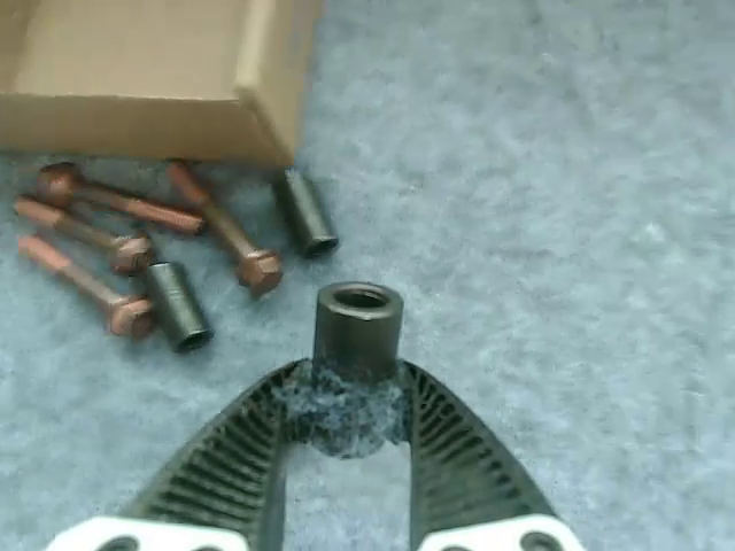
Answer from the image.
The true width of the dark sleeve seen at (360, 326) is 0.7 inches.
